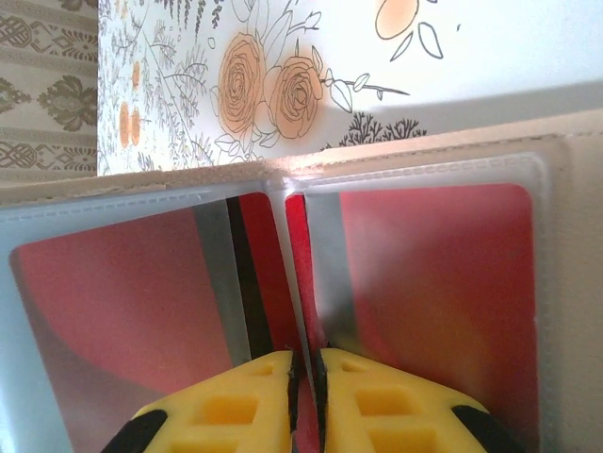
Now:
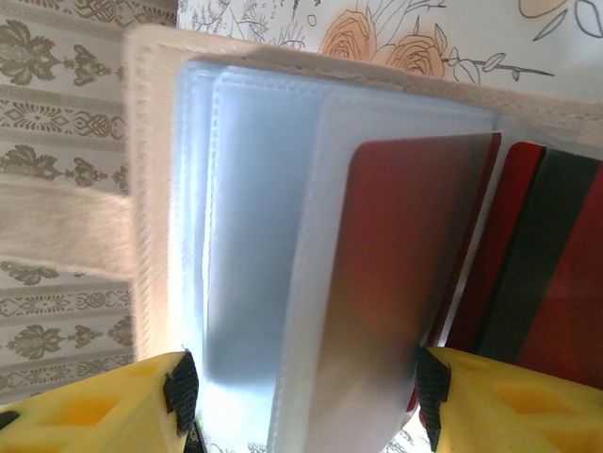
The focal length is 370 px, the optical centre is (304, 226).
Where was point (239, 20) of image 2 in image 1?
[151, 43]
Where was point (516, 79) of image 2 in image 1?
[380, 98]
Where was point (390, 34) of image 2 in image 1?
[276, 56]
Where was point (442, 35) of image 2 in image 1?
[318, 56]
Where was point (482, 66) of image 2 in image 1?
[353, 86]
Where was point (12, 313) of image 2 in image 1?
out of view
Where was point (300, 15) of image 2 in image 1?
[201, 38]
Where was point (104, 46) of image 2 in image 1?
[20, 72]
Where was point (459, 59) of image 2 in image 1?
[333, 80]
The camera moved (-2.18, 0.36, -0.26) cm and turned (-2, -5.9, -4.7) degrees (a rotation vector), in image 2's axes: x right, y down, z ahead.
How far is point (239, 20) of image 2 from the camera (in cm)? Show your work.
Same point in image 1: (151, 43)
Lens distortion: small
Without the rotation = (151, 43) rotated by (2, 5.9, 4.7) degrees = (207, 23)
Shift in x = 207 - 239 = -32 px
Pixels from centre = 207 - 304 = -97 px
Depth = (focal length * move right - pixels from centre * move ahead) / shift = (370 * (-2.18) - (-97) * (-0.26)) / (-32) = (-806.6 - 25.22) / (-32) = -831.82 / (-32) = 26.0 cm
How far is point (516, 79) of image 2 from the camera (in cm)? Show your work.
Same point in image 1: (380, 98)
Lens distortion: small
Without the rotation = (380, 98) rotated by (2, 5.9, 4.7) degrees = (433, 88)
Shift in x = 433 - 516 = -83 px
Pixels from centre = 433 - 304 = 129 px
Depth = (focal length * move right - pixels from centre * move ahead) / shift = (370 * (-2.18) - 129 * (-0.26)) / (-83) = (-806.6 - (-33.54)) / (-83) = -773.06 / (-83) = 9.3 cm
